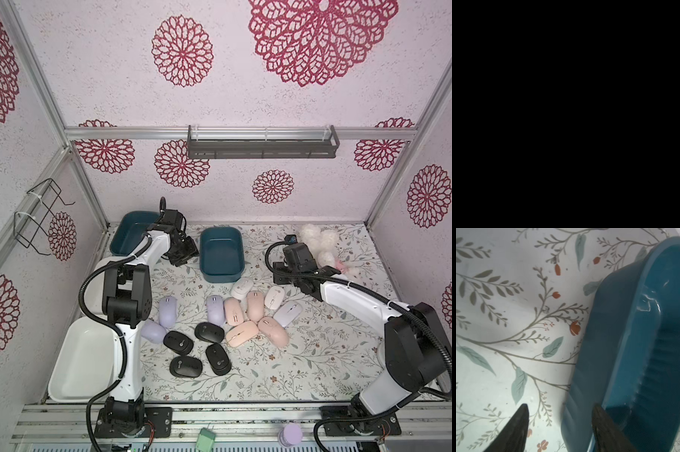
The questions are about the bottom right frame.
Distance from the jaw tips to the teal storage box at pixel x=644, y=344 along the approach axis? 0.116 m
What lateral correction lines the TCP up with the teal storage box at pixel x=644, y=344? right by 0.134 m
